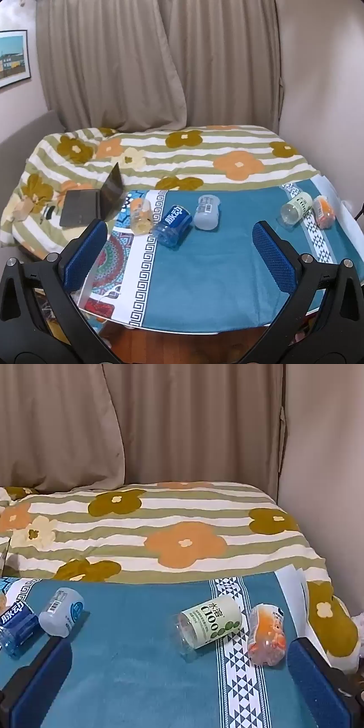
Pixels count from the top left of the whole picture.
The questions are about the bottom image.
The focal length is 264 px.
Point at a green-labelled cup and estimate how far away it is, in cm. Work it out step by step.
Location: (209, 623)
Edge pixels: (196, 605), (215, 639)
Size in pixels = sqrt((215 - 196)**2 + (639 - 605)**2) = 39 px
Real size ~ 6.0 cm
Distance = focal length * real size / size in pixels = 264 * 6.0 / 39 = 40.6 cm
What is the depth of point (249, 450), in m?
1.43
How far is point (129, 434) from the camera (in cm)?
135.4
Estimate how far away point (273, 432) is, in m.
1.31
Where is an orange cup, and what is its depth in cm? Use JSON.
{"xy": [266, 634], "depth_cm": 35.3}
